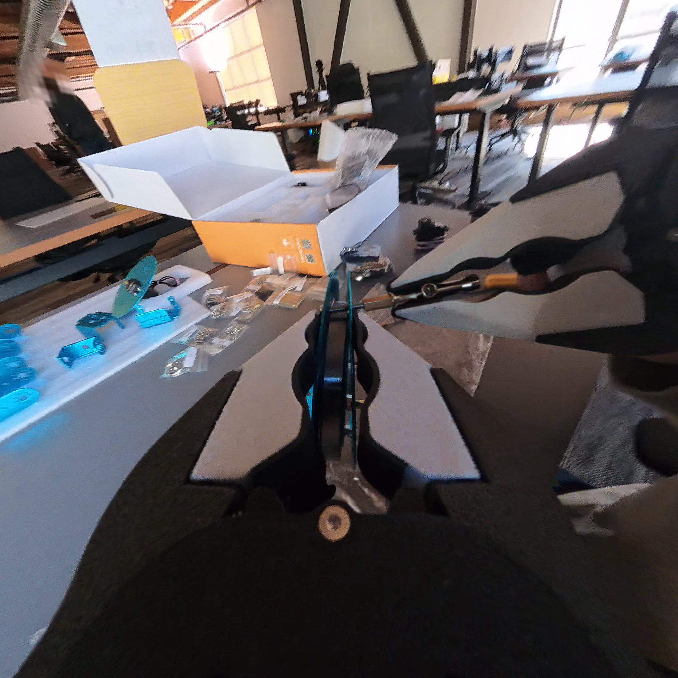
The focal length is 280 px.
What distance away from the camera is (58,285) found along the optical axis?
2649 millimetres

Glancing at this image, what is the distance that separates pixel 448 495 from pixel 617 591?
9.28 inches

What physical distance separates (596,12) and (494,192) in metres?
3.850

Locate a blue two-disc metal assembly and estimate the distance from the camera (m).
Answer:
(331,367), 0.122 m

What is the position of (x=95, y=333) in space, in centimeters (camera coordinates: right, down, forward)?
(-35.6, -0.7, 41.6)

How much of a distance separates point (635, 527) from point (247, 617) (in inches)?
11.02

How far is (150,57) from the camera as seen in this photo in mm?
958

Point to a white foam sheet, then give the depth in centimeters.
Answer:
(120, 341), 42.1 centimeters

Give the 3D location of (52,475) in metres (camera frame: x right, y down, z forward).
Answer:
(-0.277, 0.132, 0.274)

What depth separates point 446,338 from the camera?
1.068 feet

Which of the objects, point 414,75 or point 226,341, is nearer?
point 226,341

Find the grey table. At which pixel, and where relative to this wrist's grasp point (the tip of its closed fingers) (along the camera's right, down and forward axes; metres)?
(91, 458), offset (-0.245, 0.133, 0.129)

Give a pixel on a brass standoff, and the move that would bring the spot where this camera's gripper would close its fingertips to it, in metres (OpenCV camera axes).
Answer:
(378, 303), offset (0.020, -0.004, -0.009)

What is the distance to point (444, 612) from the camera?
4.1 centimetres

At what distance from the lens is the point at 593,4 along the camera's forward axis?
12.592 feet

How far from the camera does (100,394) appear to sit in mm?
348

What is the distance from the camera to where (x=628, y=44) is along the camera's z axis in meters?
3.820

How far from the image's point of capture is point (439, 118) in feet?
11.459

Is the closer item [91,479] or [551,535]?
[551,535]

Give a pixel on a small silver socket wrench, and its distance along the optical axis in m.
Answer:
(451,285), 0.136 m

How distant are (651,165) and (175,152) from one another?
951mm

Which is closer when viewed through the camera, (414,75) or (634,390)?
(634,390)
